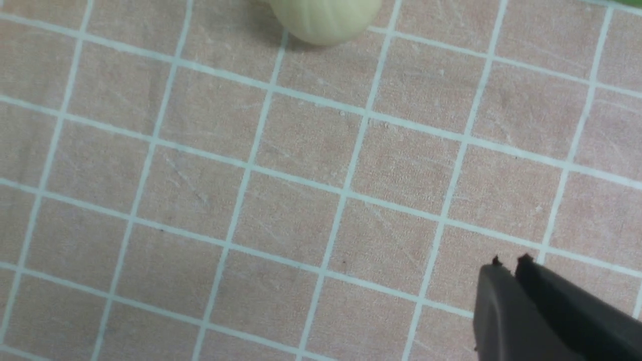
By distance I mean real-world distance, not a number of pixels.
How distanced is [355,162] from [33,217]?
0.550ft

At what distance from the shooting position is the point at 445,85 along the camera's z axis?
0.742 ft

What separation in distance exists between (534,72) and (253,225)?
0.520 ft

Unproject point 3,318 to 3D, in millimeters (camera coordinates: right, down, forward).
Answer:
(-169, 67, 235)

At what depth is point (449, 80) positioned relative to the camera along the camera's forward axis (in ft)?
0.741

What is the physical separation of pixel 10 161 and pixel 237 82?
0.411 ft

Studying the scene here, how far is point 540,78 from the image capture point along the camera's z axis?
0.735ft

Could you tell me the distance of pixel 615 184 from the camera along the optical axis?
0.220m

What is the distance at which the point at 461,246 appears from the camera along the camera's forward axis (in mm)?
223

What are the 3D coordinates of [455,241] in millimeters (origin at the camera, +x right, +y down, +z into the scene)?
(61, 26, 223)

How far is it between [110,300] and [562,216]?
22.8cm

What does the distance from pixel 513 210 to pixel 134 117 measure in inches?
7.71

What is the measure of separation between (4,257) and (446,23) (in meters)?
0.255

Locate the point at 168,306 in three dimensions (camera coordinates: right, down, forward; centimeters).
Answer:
(-8.1, 5.9, 23.0)

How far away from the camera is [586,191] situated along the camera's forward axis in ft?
0.725

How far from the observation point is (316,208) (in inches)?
8.96

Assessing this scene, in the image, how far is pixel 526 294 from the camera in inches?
3.69

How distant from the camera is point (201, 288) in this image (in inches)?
9.03
